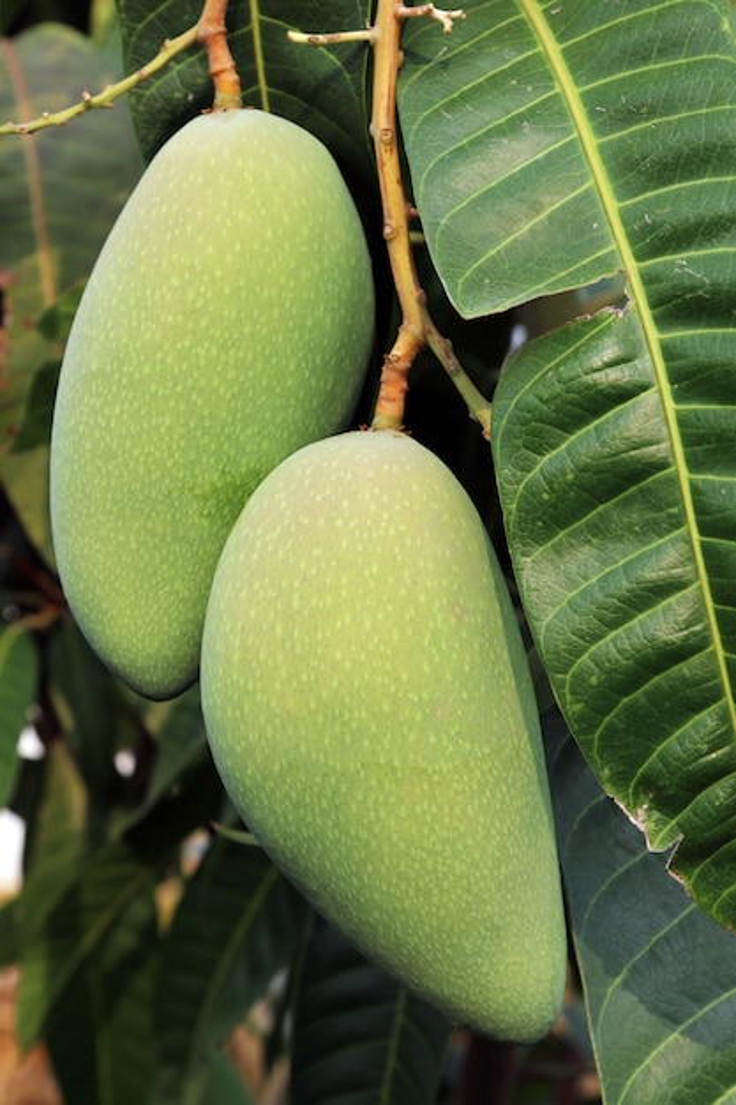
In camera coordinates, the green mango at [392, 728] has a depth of 41cm.
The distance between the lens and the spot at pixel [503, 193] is 43cm.
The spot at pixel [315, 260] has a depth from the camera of 45cm.
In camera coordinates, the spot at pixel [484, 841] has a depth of 42cm.
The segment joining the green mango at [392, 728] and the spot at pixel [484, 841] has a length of 3cm.
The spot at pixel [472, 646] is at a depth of 42cm.
